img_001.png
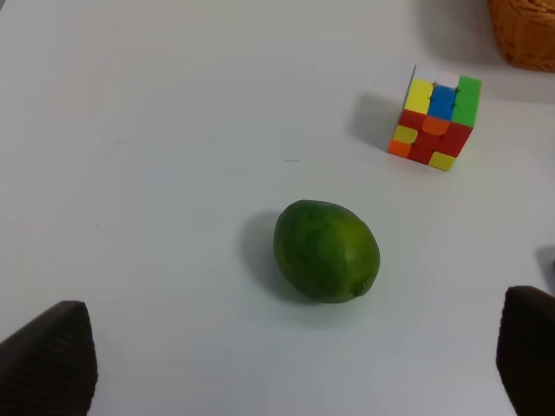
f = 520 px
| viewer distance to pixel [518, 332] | 0.108 m |
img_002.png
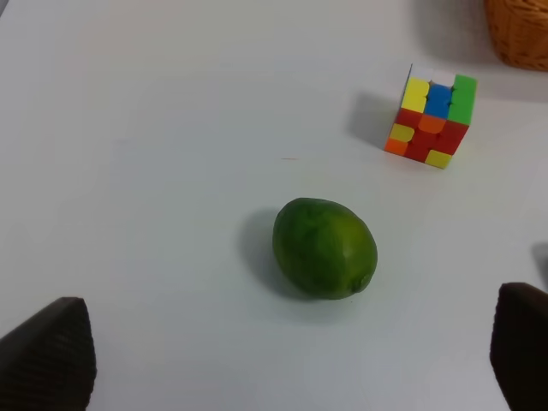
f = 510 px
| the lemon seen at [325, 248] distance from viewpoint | 0.280 m |
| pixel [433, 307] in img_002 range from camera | 0.314 m |
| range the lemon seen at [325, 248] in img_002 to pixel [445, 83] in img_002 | 0.161 m |
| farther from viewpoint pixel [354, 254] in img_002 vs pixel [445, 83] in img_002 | pixel [445, 83] in img_002 |
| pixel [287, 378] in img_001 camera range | 0.268 m |
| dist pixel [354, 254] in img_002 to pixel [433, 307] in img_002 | 0.072 m |
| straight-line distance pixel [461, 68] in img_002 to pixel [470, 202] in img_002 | 0.149 m |
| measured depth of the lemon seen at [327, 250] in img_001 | 0.253 m |
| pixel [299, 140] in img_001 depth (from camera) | 0.366 m |
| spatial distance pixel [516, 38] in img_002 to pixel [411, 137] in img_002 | 0.155 m |
